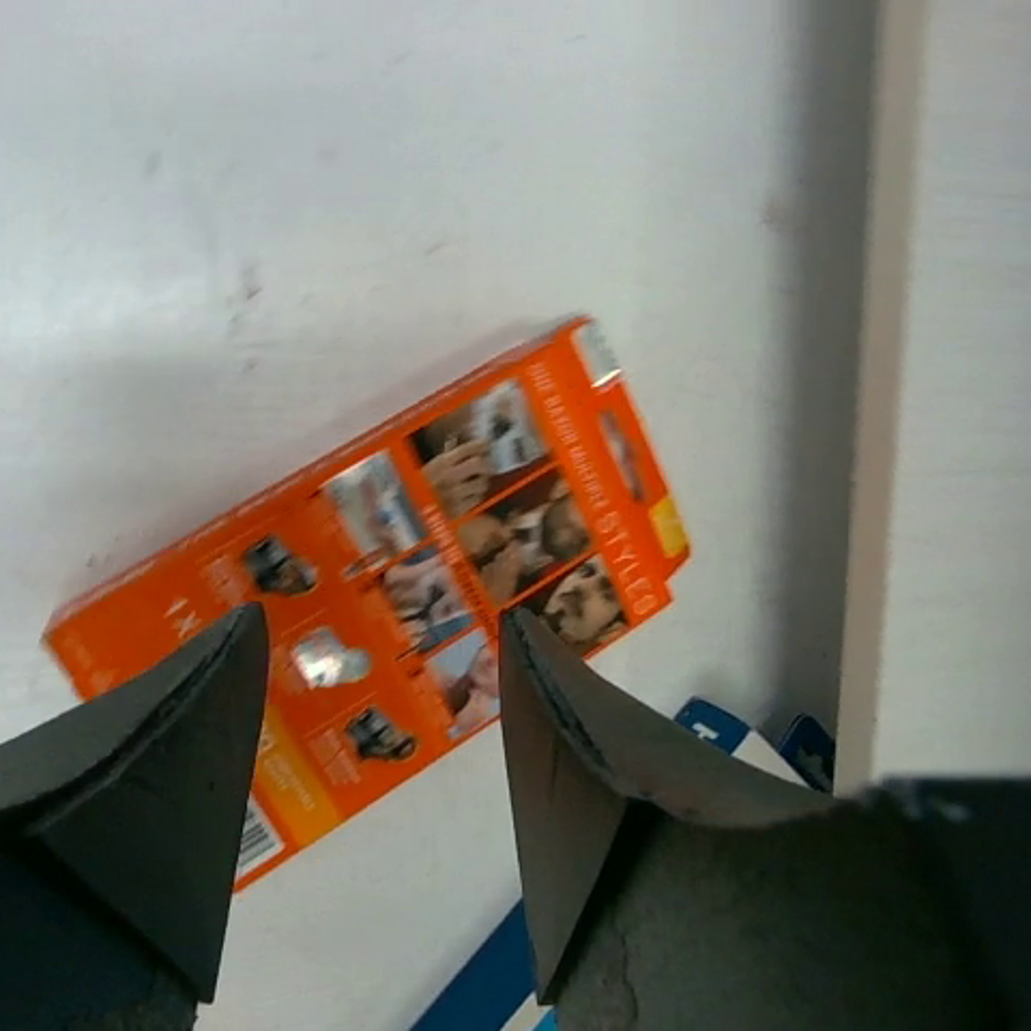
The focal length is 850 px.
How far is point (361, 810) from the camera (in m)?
0.265
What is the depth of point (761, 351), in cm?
31.1
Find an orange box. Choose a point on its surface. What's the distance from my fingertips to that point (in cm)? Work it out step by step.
Where the fingertips would meet: pixel (386, 622), depth ≈ 14.9 cm
Orange box: pixel (512, 492), depth ≈ 26.3 cm
Ahead = object depth − fingertip depth = 26.3 − 14.9 = 11.4 cm
Right of the fingertips ≈ 3.5 cm
Down from the fingertips ≈ -2.7 cm
Distance = √(ahead² + right² + down²) = √(11.4² + 3.5² + (-2.7)²) = 12.2 cm
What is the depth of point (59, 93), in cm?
23.3
